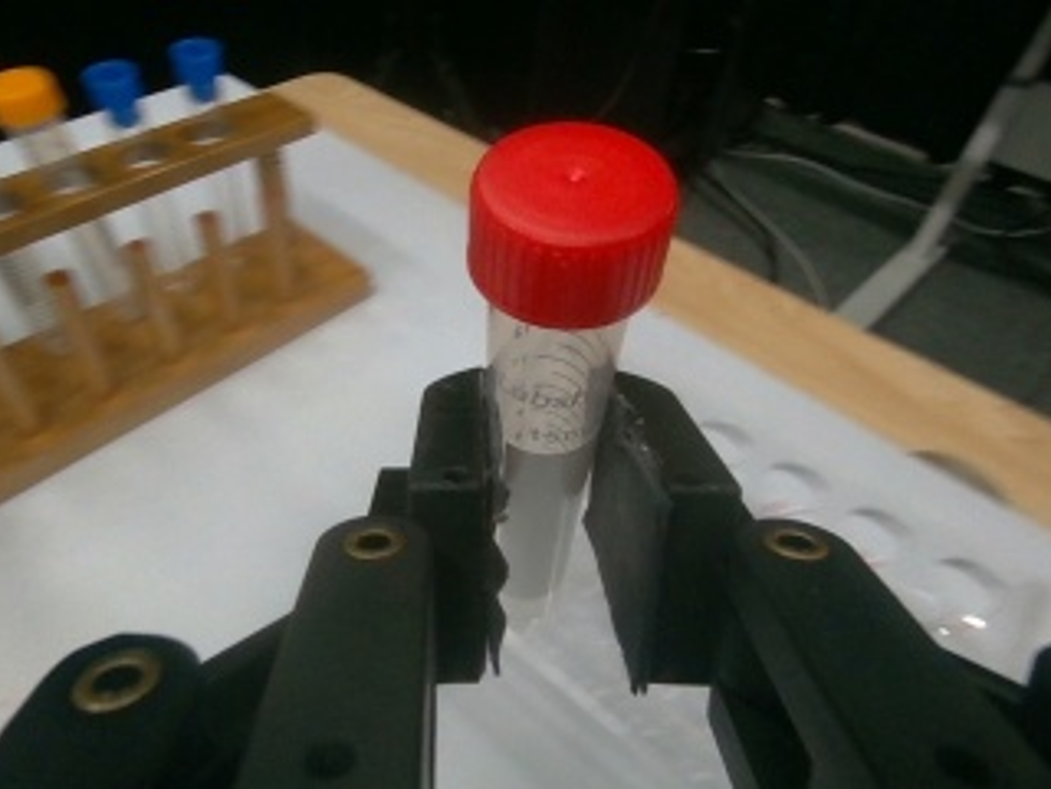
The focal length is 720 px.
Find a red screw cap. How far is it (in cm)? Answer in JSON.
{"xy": [573, 205], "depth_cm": 5.8}
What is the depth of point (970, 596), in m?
0.26
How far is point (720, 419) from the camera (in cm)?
31.9
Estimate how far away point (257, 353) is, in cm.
32.9
